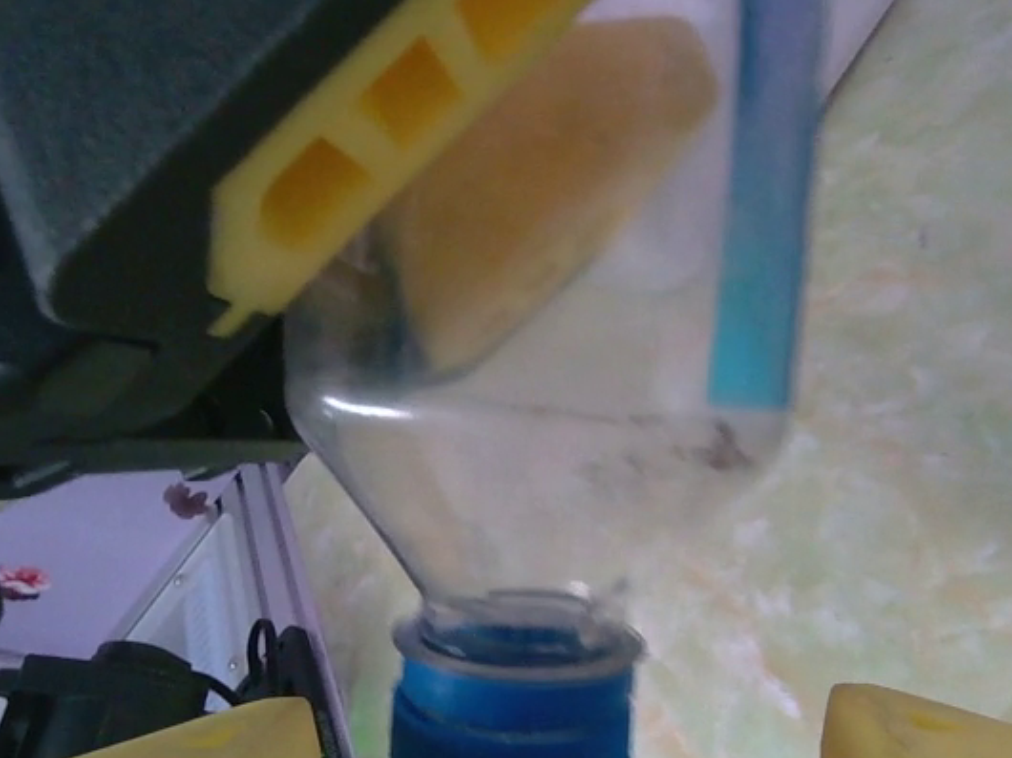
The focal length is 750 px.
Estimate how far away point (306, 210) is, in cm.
6.4
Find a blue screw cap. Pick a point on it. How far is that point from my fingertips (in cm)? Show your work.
Where the fingertips would meet: at (569, 727), depth: about 9.3 cm
Blue screw cap: at (508, 741), depth: about 8.0 cm
Forward = object depth - fingertip depth = 8.0 - 9.3 = -1.3 cm
Right of the fingertips: about -0.7 cm
Down from the fingertips: about -0.3 cm
Total distance = sqrt(forward^2 + right^2 + down^2) = sqrt((-1.3)^2 + (-0.7)^2 + (-0.3)^2) = 1.5 cm
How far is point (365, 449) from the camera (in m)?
0.08
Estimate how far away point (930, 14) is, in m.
0.34
